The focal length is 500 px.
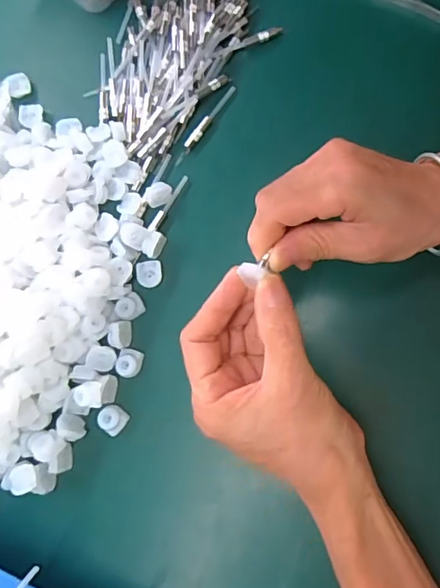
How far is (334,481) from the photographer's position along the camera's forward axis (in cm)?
24.4

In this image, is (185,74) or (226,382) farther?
(185,74)

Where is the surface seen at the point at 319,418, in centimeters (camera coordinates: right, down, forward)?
(5.0, 6.0, 24.2)

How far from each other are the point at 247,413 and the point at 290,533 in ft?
0.406

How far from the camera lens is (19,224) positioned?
35.7 centimetres

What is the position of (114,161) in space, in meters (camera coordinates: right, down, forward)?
(-0.075, -0.099, 0.377)

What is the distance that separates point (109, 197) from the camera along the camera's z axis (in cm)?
37.6

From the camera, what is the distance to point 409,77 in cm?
37.7

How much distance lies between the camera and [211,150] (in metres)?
0.382

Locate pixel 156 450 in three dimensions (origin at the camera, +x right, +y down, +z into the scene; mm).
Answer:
(-40, 105, 357)

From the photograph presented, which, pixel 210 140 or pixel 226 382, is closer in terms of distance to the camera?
pixel 226 382

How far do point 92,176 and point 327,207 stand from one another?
20.3cm

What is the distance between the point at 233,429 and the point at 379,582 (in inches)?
4.23

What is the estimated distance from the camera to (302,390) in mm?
242

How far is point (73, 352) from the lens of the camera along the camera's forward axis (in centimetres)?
35.4

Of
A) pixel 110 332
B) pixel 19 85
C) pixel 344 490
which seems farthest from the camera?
pixel 19 85

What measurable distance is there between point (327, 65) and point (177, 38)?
119mm

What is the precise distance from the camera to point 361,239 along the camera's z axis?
0.258 metres

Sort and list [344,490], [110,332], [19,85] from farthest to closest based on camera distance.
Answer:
1. [19,85]
2. [110,332]
3. [344,490]

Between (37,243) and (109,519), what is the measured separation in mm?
188

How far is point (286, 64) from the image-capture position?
38.6cm

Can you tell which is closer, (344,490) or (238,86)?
(344,490)

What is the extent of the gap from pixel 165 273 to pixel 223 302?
0.372ft
